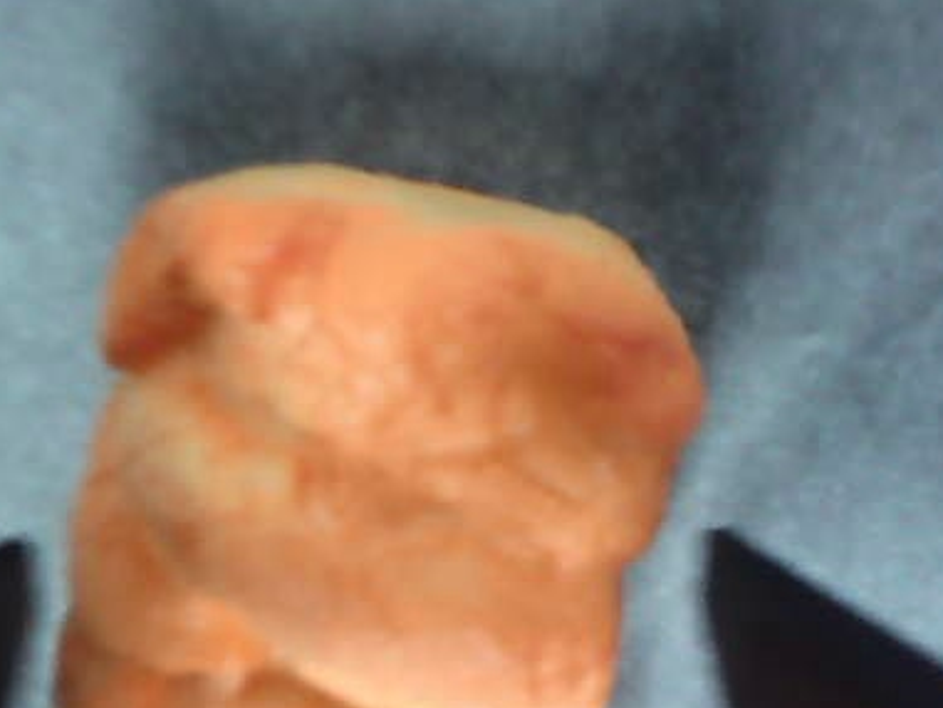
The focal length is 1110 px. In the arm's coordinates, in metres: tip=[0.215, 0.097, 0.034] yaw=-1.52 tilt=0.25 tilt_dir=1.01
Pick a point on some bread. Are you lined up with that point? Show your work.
Bread: pixel (370, 555)
Going straight down, the gripper lands at: (372, 568)
Error right in the image ≈ 0.006 m
Error up in the image ≈ 0.019 m
Image right, in the arm's axes = (cos(yaw), sin(yaw)) = (cos(-1.52), sin(-1.52)) = (0.051, -0.999)
Image up, in the arm's axes = (-sin(yaw), cos(yaw)) = (0.999, 0.051)
Move = error right × image right + error up × image up = 0.006 × (0.051, -0.999) + 0.019 × (0.999, 0.051) = (0.019, -0.005) m
Target = tip + move = (0.215, 0.097) + (0.019, -0.005) = (0.234, 0.092) m
Distance to move = √(0.019² + (-0.005)²) = 0.01965 m
Lined up (within 0.02 m)? 0.01965 < 0.02, so yes
